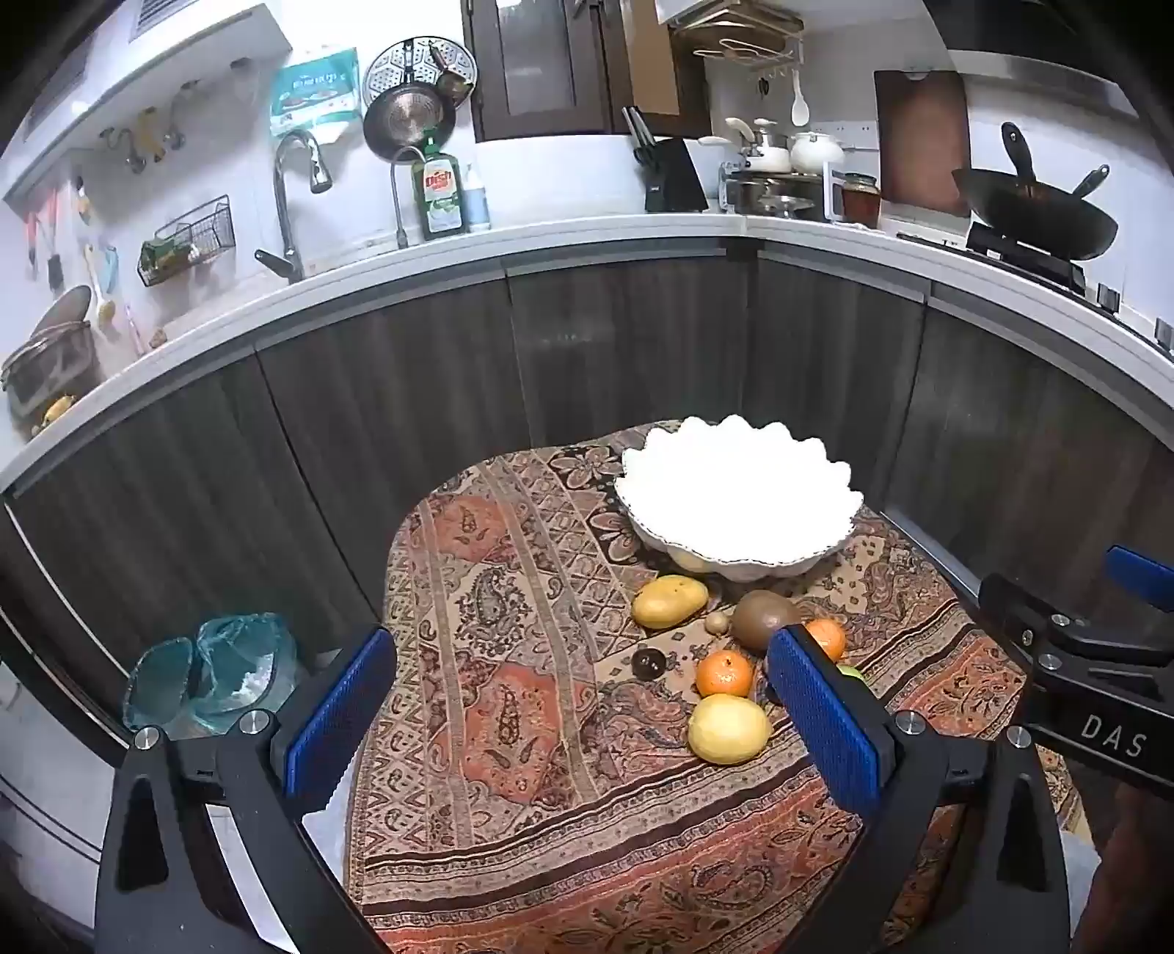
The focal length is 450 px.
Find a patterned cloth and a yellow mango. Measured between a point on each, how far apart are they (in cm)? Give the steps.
Patterned cloth: pixel (532, 800), depth ≈ 28.2 cm
Yellow mango: pixel (666, 601), depth ≈ 40.2 cm
Difference in the image plane ≈ 17.4 cm
Depth difference = 40.2 - 28.2 = 12.0 cm
Distance = √(difference in the image plane² + depth difference²) = √(17.4² + 12.0²) = 21.1 cm
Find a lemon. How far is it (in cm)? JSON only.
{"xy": [727, 726], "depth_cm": 28.2}
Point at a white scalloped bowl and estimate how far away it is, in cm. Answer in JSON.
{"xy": [739, 501], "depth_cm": 54.8}
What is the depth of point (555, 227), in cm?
57.0
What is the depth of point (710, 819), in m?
0.256
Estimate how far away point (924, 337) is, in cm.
43.4
